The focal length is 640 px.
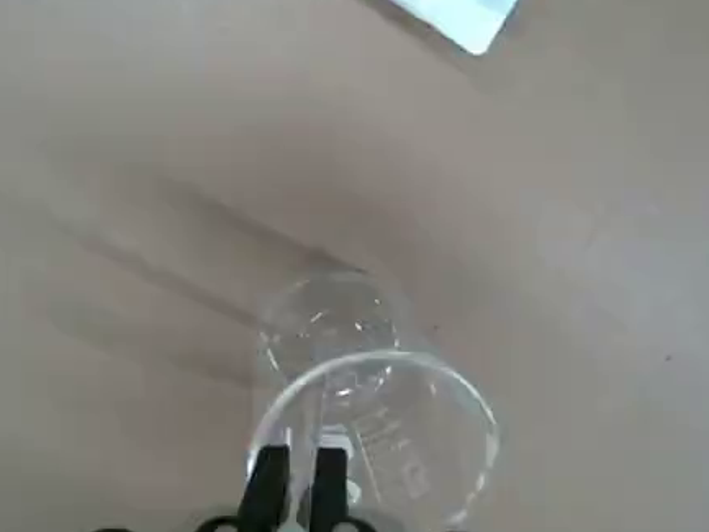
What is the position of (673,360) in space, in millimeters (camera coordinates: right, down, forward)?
(159, 48, 319)

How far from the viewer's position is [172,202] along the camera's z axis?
253 mm

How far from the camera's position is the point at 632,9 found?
0.865 ft

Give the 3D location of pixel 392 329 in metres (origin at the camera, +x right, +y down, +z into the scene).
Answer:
(0.017, 0.029, 0.286)

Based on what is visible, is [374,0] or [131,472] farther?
[131,472]

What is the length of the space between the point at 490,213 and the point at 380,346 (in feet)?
0.248

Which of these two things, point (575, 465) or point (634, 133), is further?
point (575, 465)

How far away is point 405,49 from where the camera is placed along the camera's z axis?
0.252 m

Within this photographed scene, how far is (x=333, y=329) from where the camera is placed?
28.0 cm

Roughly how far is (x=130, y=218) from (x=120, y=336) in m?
0.051

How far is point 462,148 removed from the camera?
0.268 m

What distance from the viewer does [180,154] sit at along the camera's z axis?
248 mm

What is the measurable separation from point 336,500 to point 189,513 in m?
0.201

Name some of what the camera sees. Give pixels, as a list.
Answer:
- larger beaker [377, 439]

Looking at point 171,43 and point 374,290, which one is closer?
point 171,43

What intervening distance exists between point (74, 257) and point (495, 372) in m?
0.193

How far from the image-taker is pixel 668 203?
293mm

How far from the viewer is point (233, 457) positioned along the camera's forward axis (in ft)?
0.952
